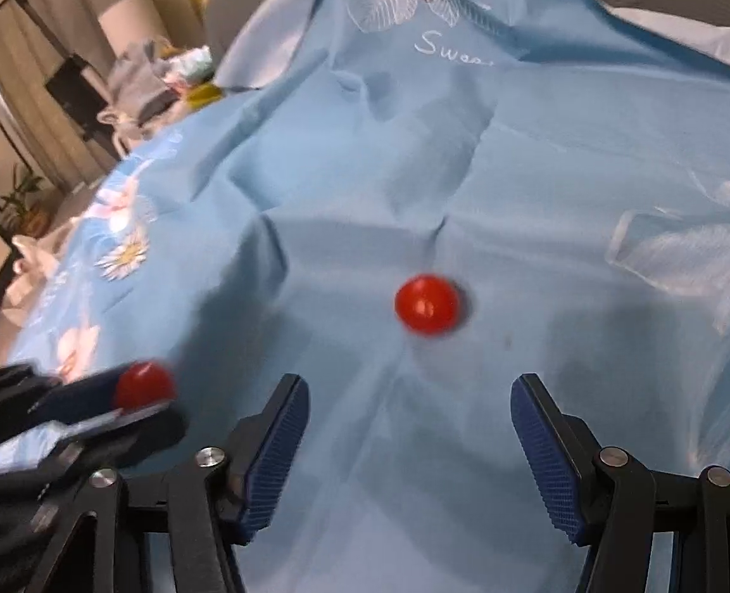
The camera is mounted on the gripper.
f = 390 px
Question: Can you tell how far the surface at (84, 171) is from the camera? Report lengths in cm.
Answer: About 156.8cm.

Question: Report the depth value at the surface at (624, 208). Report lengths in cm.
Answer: Around 15.2cm.

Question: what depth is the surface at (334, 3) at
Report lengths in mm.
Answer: Depth: 342mm.

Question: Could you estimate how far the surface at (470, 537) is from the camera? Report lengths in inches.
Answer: Roughly 4.9in from the viewpoint.

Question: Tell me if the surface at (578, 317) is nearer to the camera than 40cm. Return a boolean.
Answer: True

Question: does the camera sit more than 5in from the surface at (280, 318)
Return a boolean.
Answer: True

